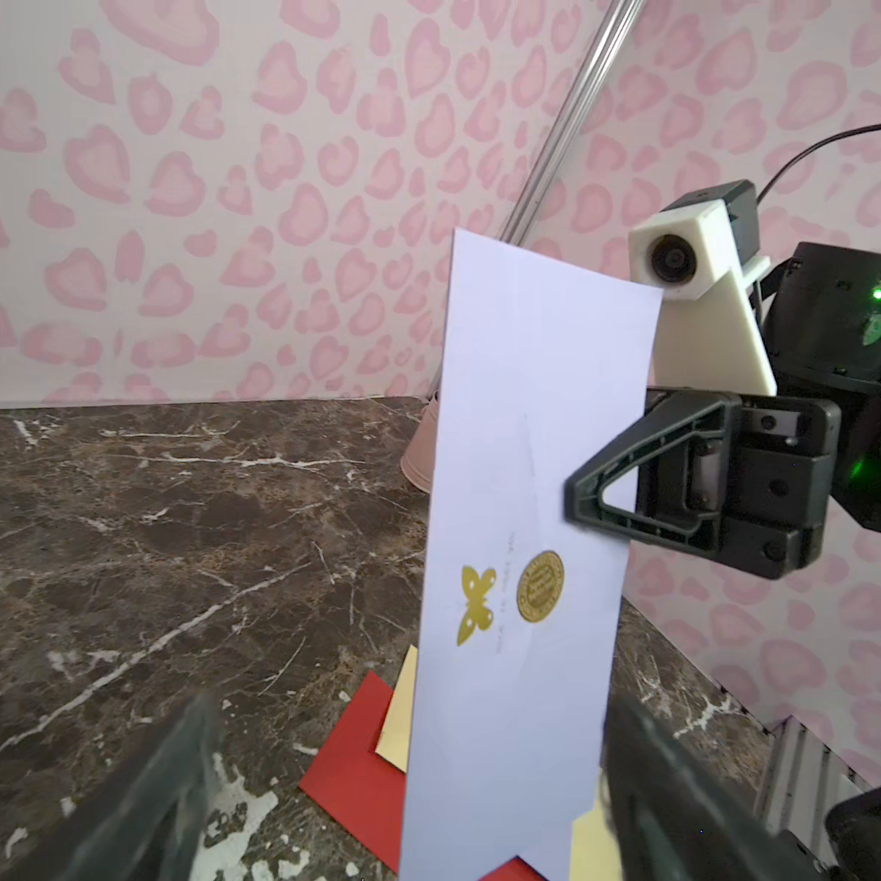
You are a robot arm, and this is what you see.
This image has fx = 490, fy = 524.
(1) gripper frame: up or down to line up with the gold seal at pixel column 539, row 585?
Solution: Shift down.
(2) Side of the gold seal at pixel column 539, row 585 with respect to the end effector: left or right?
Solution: Easy: right.
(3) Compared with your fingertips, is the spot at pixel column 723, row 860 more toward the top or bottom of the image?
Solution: The spot at pixel column 723, row 860 is nearer the bottom of the image than the fingertips.
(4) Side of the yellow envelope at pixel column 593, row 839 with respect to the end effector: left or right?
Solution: Easy: right.
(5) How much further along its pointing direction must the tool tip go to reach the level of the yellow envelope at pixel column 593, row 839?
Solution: 16.0 cm ahead.
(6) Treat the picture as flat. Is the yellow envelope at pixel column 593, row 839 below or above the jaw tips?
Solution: In the picture, the yellow envelope at pixel column 593, row 839 is below the jaw tips.
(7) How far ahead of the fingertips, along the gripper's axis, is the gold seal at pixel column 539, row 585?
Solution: About 7.0 cm, forward only.
